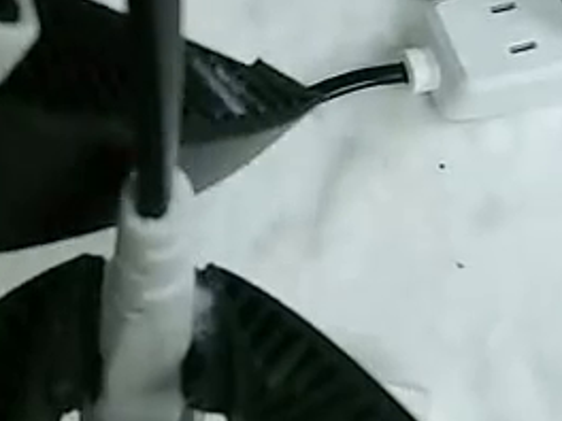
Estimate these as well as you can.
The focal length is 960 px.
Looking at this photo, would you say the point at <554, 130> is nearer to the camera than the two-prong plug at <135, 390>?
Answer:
no
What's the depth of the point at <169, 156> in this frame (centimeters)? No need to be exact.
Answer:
Along the camera's viewing axis, the point at <169, 156> is 11 cm out.
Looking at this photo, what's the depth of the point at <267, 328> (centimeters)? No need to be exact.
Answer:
The depth of the point at <267, 328> is 12 cm.
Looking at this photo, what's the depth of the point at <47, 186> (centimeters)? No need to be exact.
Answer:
The estimated depth of the point at <47, 186> from the camera is 11 cm.
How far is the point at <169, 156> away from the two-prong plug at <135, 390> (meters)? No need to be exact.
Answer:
The point at <169, 156> and the two-prong plug at <135, 390> sit about 0.04 m from each other.
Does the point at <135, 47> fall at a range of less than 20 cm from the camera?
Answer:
yes
